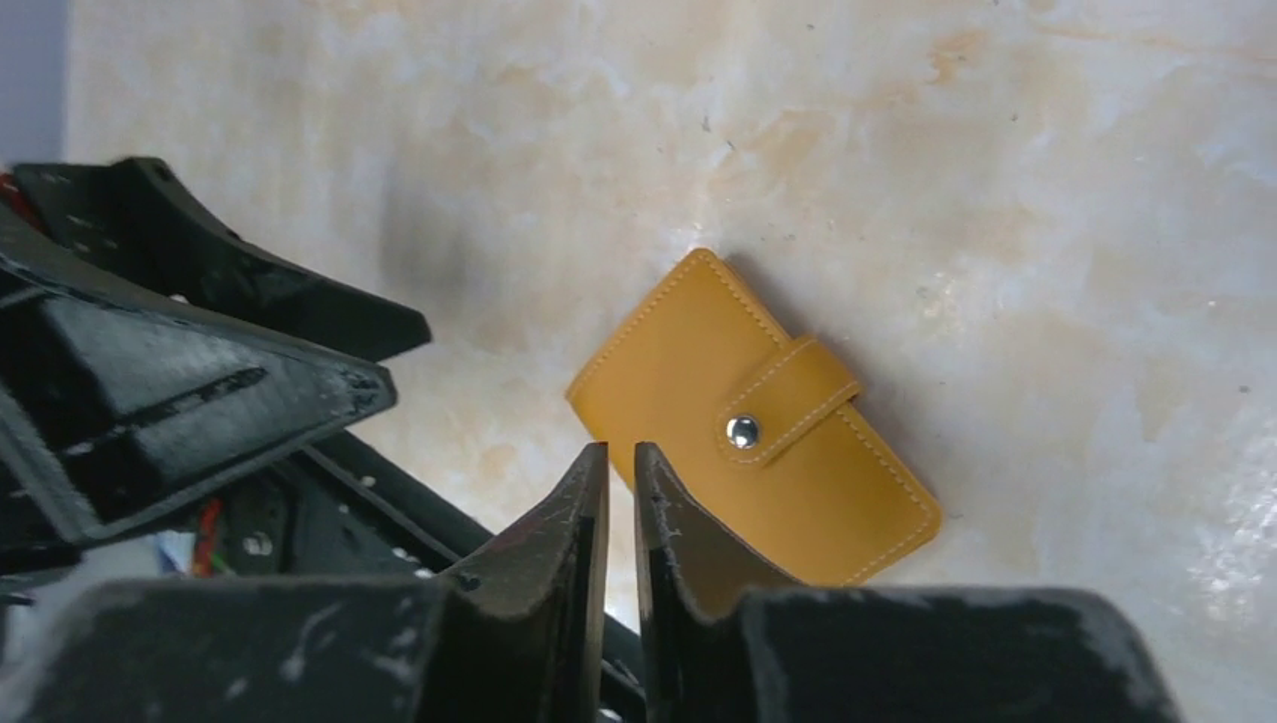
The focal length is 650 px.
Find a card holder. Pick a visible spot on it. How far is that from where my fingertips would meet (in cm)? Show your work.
Where the fingertips would meet: at (621, 456), depth ≈ 14.9 cm
Card holder: at (697, 383), depth ≈ 19.9 cm
Ahead = object depth − fingertip depth = 19.9 − 14.9 = 5.0 cm
Right of the fingertips ≈ 2.2 cm
Down from the fingertips ≈ -1.5 cm
Distance = √(ahead² + right² + down²) = √(5.0² + 2.2² + (-1.5)²) = 5.7 cm
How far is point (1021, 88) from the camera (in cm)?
16.3
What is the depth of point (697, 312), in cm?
19.8
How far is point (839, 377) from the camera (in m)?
0.179
